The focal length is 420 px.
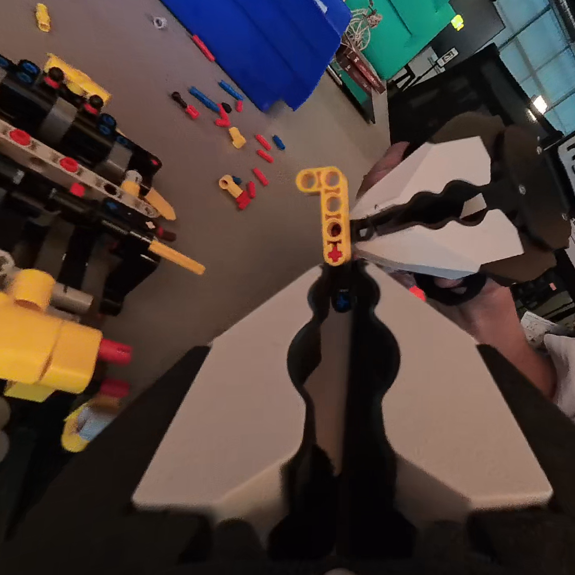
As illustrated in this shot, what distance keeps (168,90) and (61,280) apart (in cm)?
20.1

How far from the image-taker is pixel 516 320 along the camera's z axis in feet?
1.07

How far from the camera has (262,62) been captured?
39.4 centimetres

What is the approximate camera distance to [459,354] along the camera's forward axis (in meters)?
0.09

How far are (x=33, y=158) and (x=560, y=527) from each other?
0.19 m

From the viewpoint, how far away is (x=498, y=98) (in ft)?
3.86

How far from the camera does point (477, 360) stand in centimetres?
8.5

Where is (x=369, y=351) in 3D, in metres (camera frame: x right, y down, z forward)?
(0.064, 0.047, 0.298)

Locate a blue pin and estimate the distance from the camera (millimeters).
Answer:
(341, 299), 140 millimeters

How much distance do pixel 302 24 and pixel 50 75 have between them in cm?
24.1

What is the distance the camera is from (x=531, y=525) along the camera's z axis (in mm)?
55

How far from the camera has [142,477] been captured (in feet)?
0.23

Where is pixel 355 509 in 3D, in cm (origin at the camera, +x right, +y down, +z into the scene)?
(3.7, 11.4, 20.7)

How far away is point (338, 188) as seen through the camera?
0.440 feet
